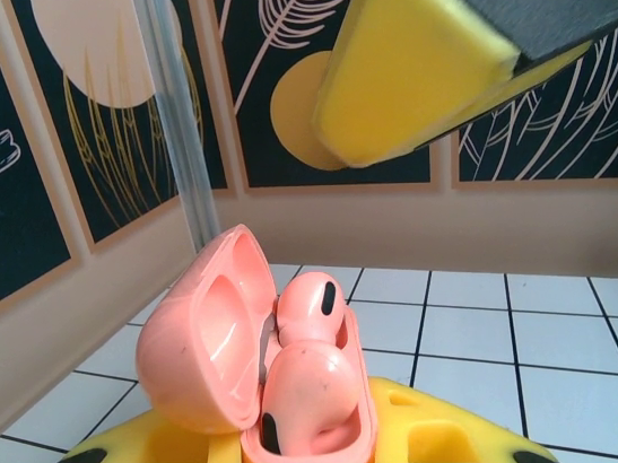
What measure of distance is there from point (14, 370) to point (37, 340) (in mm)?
42

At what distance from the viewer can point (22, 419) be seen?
1.532 feet

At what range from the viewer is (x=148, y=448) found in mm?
63

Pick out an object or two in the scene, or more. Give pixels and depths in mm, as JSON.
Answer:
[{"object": "case", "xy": [316, 462], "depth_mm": 60}]

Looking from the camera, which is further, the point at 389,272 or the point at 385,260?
the point at 385,260

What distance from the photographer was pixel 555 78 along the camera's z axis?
1.893 ft

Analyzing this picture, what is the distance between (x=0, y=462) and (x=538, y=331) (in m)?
0.568

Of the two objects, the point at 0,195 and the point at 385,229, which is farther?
the point at 385,229

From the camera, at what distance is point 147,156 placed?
2.343ft

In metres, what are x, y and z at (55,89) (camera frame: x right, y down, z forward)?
(-0.317, -0.177, 0.553)

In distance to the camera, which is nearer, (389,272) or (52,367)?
(52,367)

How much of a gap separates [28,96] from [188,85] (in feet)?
0.898

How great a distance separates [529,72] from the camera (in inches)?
3.69

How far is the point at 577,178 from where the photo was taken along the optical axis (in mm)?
614

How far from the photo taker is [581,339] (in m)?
0.476

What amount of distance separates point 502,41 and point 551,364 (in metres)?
0.453

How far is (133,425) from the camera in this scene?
2.67 inches

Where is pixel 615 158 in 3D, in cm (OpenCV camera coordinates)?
(40.3, -9.6, 59.0)
